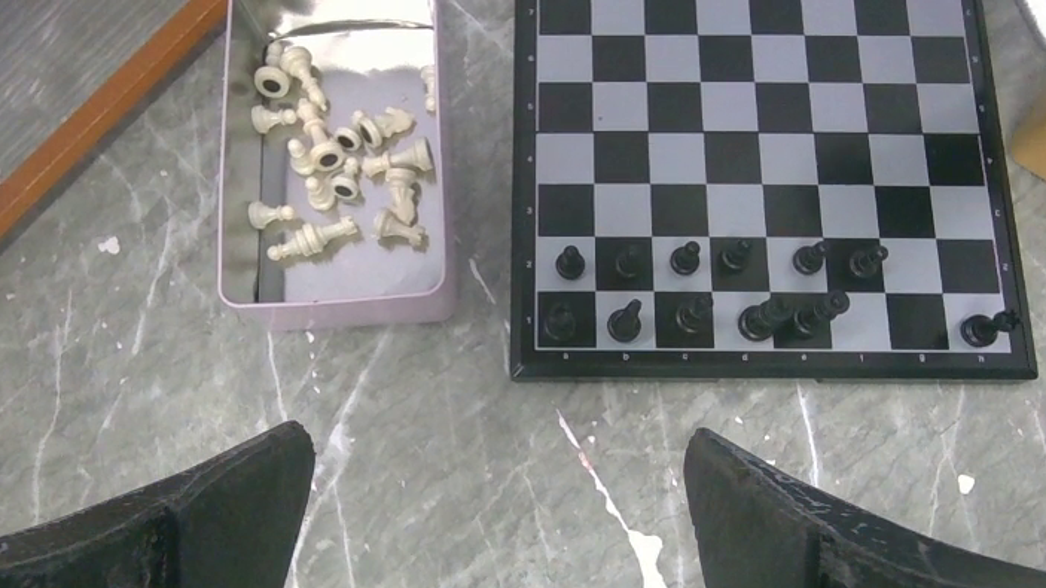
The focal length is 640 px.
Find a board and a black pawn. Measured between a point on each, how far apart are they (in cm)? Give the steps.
Board: pixel (780, 125), depth ≈ 36.7 cm
Black pawn: pixel (981, 328), depth ≈ 33.5 cm
Gap in the image plane ≈ 15.1 cm
Depth gap = 36.7 - 33.5 = 3.2 cm
Straight-line distance = sqrt(gap in the image plane^2 + depth gap^2) = sqrt(15.1^2 + 3.2^2) = 15.4 cm
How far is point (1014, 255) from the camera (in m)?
0.351
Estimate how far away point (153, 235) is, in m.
0.378
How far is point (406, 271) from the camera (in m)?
0.372
